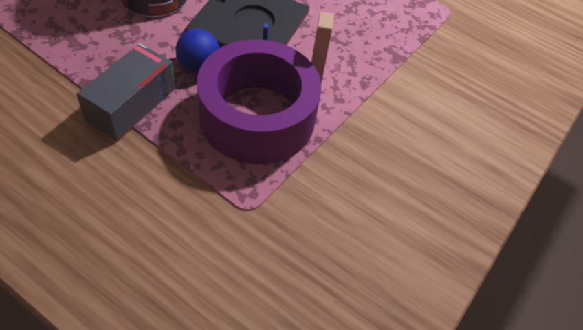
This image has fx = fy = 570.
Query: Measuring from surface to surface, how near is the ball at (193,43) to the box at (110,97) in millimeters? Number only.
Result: 17
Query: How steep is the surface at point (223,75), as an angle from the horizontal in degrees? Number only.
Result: 90
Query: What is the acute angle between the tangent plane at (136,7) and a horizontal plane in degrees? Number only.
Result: 90
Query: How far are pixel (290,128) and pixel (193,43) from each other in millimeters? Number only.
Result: 136
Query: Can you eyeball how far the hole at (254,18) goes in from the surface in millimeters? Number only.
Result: 5
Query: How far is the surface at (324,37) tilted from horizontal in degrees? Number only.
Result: 90
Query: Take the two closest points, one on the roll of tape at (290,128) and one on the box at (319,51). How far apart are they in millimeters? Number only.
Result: 7
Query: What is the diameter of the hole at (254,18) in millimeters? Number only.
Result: 45
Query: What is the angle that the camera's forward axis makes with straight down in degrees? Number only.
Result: 35
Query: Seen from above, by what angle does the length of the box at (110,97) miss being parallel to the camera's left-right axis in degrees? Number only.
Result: 57
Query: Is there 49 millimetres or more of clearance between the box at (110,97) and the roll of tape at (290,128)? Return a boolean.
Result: false
